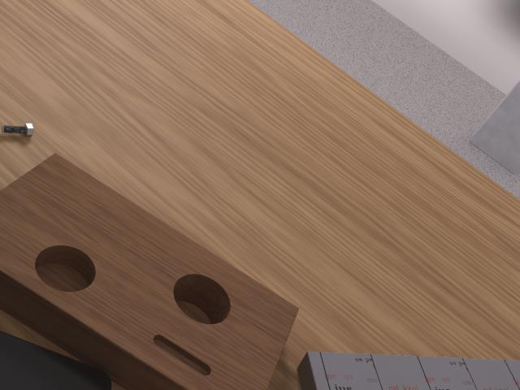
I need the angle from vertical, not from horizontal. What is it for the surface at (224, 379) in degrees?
90°.

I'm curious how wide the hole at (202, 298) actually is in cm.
4.0 cm.

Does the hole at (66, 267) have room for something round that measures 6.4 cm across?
No.

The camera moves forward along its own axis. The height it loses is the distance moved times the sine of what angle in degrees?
34°.

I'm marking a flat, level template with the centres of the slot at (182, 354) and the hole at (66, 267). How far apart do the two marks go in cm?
8.6 cm.

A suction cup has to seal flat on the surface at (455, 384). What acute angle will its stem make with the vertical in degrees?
9°.

